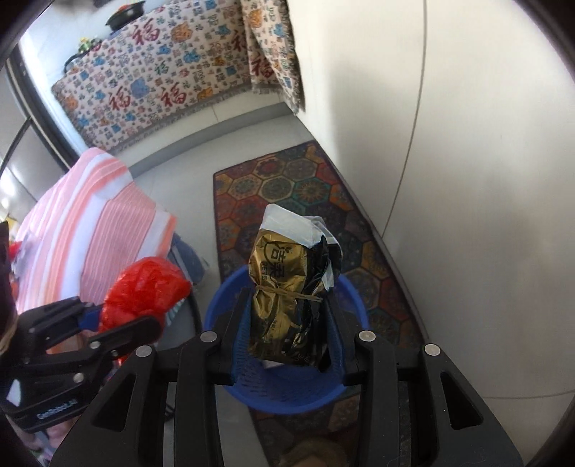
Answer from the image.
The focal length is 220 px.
**Is the point at <306, 187> less than 1 meter from the camera? (yes/no)**
Yes.

**What's the z-distance of the blue basket at <287, 395> from the camera?**
Depth: 0.305 meters.

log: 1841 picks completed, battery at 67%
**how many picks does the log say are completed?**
The log says 1841 picks are completed.

**the depth at the point at <97, 230>?**
It's roughly 0.210 meters from the lens.

**How far does the spot at <392, 288> lie from the point of view of this shot?**
Looks like 0.540 meters.

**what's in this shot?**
A black gripper holds a shiny gold package over a round blue container on a patterned floor, with a striped cloth-covered surface and a red package off to the left.

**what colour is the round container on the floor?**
Blue

